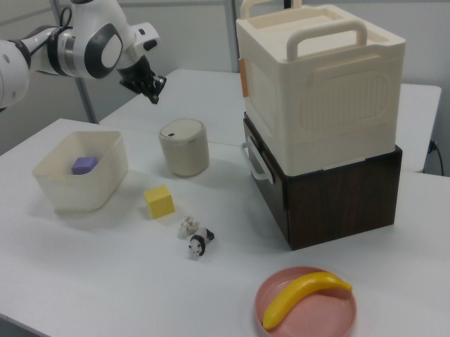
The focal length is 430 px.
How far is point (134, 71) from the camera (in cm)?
99.5
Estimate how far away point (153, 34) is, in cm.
96.1
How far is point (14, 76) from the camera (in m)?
0.650
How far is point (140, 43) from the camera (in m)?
0.947
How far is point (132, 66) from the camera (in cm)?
98.5
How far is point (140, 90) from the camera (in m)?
1.087
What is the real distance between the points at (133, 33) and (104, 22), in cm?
10.6
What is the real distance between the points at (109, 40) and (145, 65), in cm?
17.3
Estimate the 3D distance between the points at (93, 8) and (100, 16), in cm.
2.0
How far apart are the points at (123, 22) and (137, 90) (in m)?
0.234
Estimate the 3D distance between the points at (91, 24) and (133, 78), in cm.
19.9
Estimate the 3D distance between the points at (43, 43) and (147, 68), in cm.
24.4
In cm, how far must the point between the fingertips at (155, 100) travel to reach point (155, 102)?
1.3
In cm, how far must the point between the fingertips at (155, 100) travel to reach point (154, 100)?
1.9
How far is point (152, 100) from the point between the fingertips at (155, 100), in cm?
2.2
